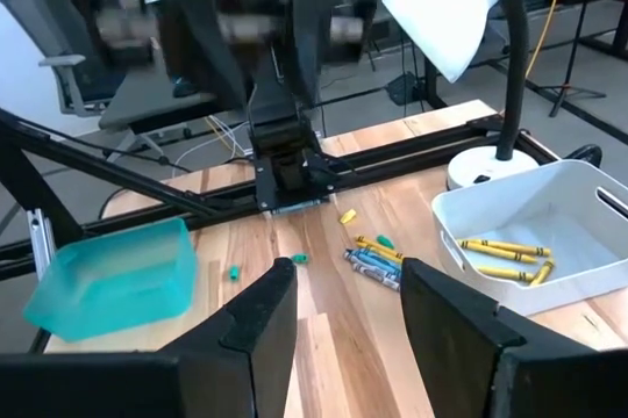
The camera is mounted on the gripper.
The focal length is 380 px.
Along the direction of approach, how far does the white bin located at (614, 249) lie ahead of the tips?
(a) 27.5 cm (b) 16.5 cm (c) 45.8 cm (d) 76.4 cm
(a) 27.5 cm
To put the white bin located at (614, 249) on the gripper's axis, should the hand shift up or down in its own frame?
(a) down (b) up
(a) down
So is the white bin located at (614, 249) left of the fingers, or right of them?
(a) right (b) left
(a) right
